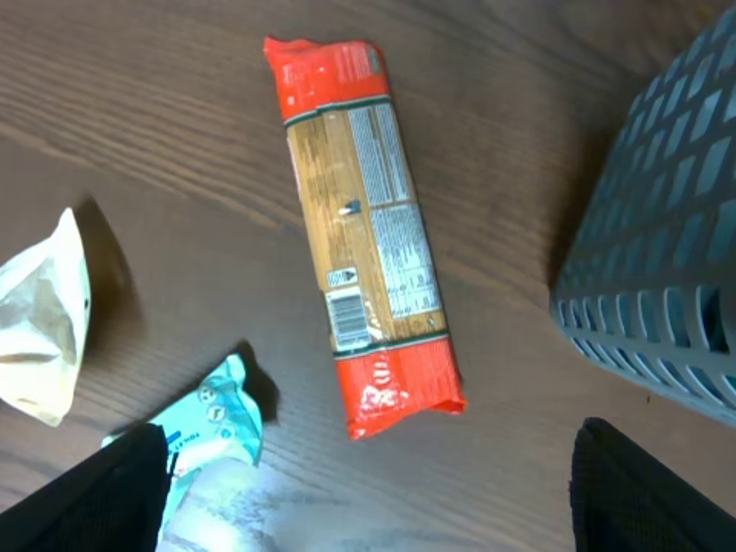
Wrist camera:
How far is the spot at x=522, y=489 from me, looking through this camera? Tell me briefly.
Estimated at 15.5 inches.
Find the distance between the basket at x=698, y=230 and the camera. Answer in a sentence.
It's about 8.0 inches away.
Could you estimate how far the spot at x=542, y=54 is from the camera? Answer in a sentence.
I'd estimate 16.8 inches.
